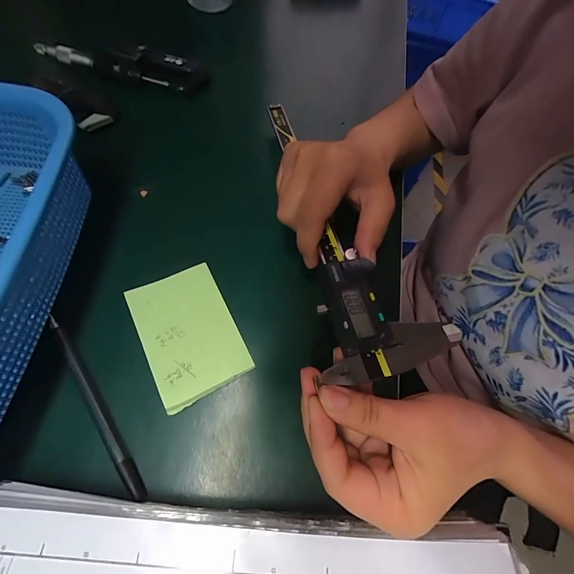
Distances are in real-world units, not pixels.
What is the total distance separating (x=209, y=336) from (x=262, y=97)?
0.803 meters

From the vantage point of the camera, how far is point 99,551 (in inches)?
5.96

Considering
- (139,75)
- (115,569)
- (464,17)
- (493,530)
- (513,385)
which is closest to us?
(115,569)

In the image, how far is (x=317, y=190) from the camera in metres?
0.202

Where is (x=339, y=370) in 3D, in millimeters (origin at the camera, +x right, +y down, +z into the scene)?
(29, 46, 171)

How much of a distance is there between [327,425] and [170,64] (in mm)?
387

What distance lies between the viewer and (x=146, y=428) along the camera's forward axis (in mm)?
202

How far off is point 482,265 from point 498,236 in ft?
0.074

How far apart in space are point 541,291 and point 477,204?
0.071 metres

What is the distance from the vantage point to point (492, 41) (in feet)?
0.649

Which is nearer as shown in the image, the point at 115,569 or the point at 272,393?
the point at 115,569

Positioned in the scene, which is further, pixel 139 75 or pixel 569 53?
pixel 139 75

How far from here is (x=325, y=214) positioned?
0.675ft

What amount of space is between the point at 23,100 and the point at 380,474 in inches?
13.00

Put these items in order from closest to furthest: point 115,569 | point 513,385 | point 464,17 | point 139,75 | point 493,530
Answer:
point 115,569, point 493,530, point 513,385, point 139,75, point 464,17

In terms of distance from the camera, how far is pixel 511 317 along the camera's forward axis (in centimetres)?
21.1

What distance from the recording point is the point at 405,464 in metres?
0.154

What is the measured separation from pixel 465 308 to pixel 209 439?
0.213 metres

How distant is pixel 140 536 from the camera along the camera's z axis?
0.154m

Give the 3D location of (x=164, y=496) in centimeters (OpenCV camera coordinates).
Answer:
(-7.6, 13.0, 19.0)

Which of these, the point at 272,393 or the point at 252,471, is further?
the point at 272,393

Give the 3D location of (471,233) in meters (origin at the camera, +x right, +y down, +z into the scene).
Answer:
(0.133, -0.039, 0.222)

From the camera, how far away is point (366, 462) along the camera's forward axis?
6.39 inches
